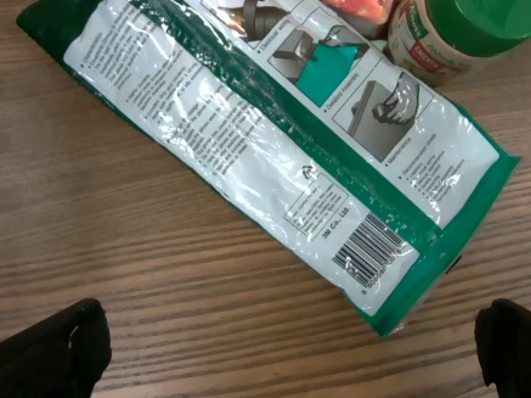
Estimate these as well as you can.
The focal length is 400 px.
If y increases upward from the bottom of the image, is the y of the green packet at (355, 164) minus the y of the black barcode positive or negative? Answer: positive
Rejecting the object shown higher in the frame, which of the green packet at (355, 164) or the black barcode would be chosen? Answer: the black barcode
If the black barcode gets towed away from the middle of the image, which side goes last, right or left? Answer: left
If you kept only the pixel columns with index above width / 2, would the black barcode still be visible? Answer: yes
